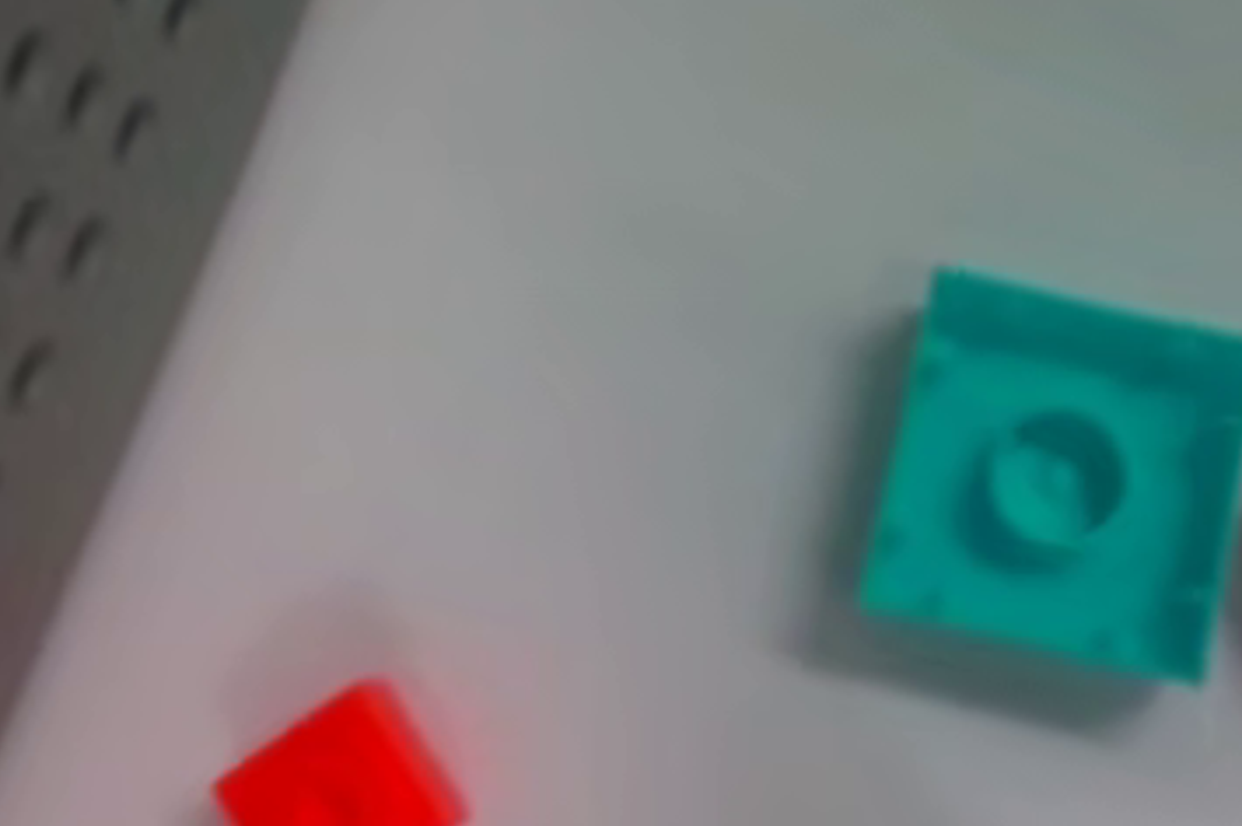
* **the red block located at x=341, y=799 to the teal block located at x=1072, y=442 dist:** 7 cm
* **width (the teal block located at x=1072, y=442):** 3 cm
